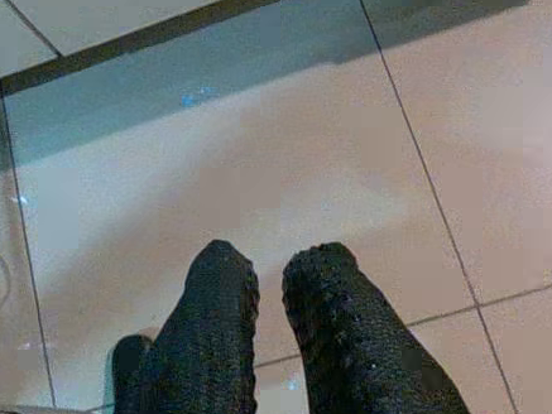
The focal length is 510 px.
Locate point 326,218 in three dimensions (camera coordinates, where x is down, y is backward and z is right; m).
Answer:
(0.016, -0.664, 0.064)

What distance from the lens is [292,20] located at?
2.392ft

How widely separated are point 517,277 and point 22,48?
2.230 ft

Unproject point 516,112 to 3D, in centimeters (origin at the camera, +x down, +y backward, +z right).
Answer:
(-11.9, -67.1, 30.4)

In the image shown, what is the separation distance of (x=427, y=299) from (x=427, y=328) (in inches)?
1.37

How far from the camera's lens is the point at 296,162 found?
2.250ft

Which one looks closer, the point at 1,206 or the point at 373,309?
the point at 373,309

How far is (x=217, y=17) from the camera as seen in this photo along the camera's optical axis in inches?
29.20

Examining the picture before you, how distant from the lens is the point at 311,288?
8.8cm

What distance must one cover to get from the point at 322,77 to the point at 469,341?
0.387 meters

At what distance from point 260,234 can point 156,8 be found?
317mm

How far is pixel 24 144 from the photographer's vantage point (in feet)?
2.397

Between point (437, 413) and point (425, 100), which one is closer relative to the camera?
point (437, 413)

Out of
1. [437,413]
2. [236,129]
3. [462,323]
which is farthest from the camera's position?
[236,129]

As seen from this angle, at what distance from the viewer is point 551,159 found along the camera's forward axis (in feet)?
2.150

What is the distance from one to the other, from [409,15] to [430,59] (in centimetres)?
7.0

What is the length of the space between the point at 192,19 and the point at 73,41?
180 millimetres

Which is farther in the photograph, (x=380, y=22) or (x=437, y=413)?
(x=380, y=22)

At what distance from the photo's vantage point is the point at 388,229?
2.142 ft

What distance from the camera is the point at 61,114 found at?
28.81 inches

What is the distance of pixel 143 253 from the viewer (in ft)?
2.226

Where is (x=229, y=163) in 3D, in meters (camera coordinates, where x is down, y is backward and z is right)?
(-0.059, -0.694, -0.065)

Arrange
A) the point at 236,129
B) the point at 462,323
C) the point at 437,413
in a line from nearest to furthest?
the point at 437,413, the point at 462,323, the point at 236,129
